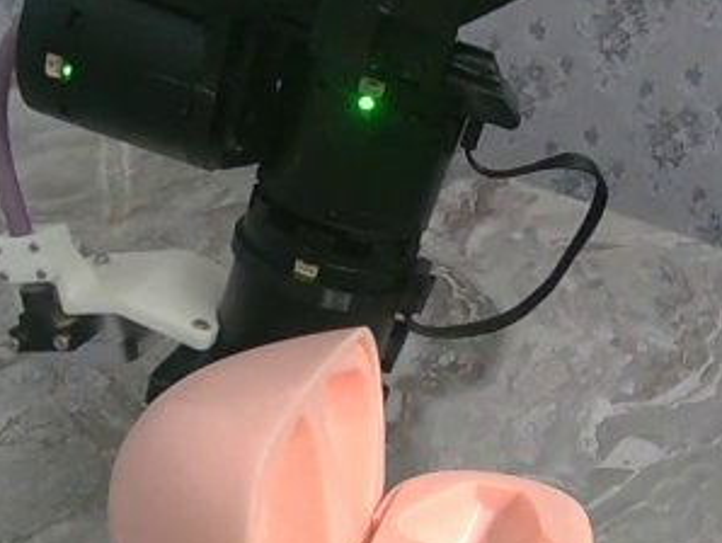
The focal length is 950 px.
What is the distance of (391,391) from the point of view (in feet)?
1.527

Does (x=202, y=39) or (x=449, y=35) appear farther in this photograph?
(x=202, y=39)

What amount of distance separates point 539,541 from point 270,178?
21.7 cm

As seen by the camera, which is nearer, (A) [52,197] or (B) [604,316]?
(B) [604,316]

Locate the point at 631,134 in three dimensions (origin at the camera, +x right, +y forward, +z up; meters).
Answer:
(0.198, 0.689, 0.100)

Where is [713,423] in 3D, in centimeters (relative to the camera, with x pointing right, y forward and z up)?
(17.9, 46.8, -7.7)

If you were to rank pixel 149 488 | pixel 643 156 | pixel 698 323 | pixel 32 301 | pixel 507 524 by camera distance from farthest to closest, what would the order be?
pixel 643 156 → pixel 698 323 → pixel 32 301 → pixel 507 524 → pixel 149 488

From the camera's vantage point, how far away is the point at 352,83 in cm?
26.0

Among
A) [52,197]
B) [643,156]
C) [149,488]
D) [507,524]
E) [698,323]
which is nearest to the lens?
[149,488]

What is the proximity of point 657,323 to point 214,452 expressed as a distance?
1.647 feet

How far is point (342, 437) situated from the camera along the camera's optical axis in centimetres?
8.7

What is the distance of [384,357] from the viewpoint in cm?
32.8

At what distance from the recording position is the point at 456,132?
28.6 cm

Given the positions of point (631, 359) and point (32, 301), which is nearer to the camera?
point (32, 301)

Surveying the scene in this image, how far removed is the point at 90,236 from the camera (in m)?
0.548

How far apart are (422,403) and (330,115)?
220 mm

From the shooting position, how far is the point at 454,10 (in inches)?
9.16

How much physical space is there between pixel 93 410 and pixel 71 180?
21.0 centimetres

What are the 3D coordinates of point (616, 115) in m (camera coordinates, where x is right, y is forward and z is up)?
(0.186, 0.686, 0.113)

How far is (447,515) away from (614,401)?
0.402 meters

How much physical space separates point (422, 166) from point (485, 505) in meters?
0.193

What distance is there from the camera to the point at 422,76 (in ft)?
0.816

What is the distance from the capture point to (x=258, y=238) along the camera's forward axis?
0.974 feet
